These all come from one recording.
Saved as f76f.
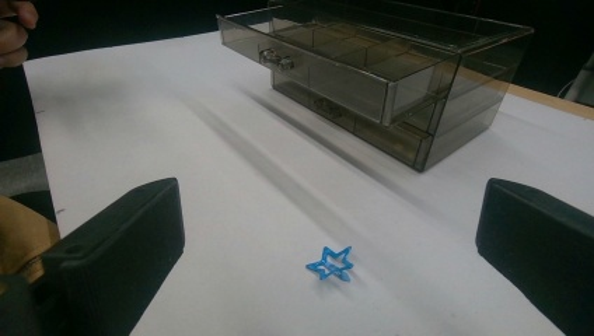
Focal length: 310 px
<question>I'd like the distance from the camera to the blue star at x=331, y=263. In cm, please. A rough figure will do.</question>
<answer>19 cm.</answer>
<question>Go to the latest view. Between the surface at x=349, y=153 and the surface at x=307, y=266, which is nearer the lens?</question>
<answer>The surface at x=307, y=266.</answer>
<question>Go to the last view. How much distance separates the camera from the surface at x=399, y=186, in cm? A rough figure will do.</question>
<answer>25 cm.</answer>
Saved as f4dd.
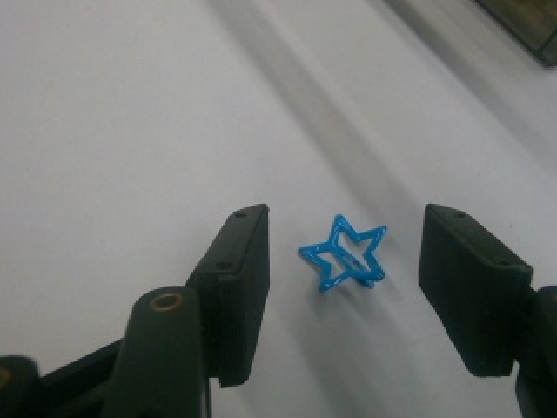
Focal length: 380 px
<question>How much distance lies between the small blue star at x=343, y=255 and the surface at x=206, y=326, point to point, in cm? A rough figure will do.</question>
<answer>7 cm.</answer>
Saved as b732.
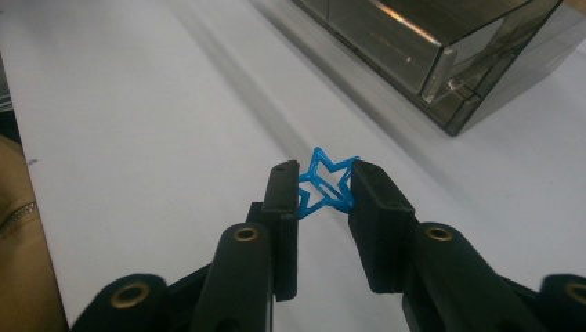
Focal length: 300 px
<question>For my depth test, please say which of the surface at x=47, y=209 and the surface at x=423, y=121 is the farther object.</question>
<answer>The surface at x=423, y=121.</answer>
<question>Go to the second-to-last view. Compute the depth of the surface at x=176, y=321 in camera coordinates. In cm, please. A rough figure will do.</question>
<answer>6 cm.</answer>
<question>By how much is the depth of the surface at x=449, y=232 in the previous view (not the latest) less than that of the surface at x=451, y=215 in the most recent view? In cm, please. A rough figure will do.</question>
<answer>10 cm.</answer>
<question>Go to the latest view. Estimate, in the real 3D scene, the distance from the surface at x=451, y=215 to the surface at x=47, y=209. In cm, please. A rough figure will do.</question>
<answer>25 cm.</answer>
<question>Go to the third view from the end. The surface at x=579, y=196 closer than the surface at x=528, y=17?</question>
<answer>Yes.</answer>
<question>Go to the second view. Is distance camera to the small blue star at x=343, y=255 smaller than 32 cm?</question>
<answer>Yes.</answer>
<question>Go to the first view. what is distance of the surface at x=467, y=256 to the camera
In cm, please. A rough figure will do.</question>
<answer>20 cm.</answer>
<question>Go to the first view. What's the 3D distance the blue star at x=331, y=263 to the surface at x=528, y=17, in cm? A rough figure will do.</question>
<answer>184 cm.</answer>
